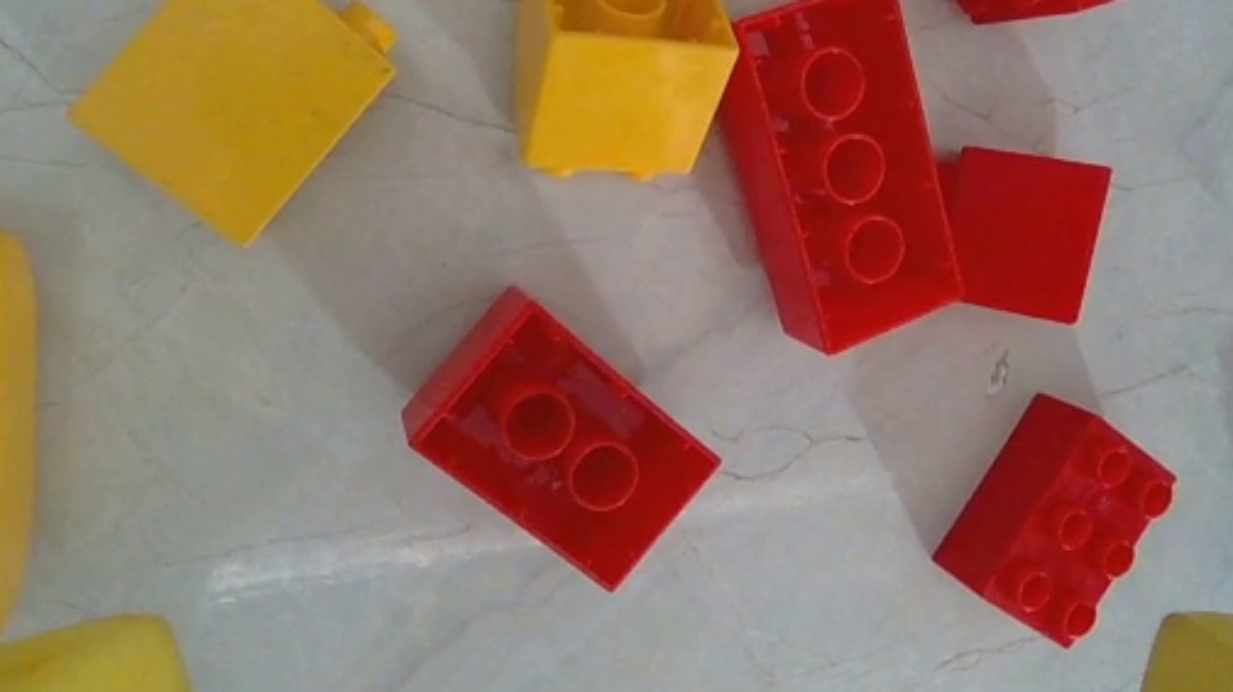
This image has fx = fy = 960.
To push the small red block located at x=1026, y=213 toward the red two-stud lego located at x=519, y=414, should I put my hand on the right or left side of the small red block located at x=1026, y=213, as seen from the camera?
Right
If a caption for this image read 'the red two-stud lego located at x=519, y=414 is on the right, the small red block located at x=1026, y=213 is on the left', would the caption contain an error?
Yes
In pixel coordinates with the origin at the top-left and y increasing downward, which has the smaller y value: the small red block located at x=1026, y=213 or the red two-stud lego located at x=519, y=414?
The small red block
